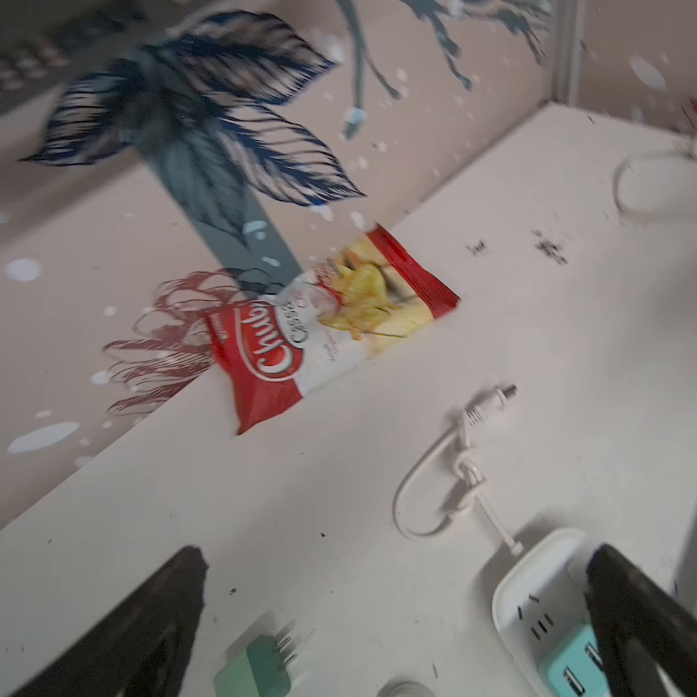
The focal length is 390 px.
- In pixel coordinates, is x of the green plug near (255,664) minus x of the small white socket block near (527,596) positive or negative?
- negative
- Were the teal adapter near (571,664) exchanged with an item placed at the very middle of the picture, in which direction, left or right, would the item be carried?
- right
- In image coordinates where x increases rightward, what sign, negative or positive, does the horizontal displacement from the green plug near (255,664) to the teal adapter near (571,664) have?
- positive
- Sweeping left in the camera image, does the gripper travel toward or away from the small white socket block near (527,596)?
- away from
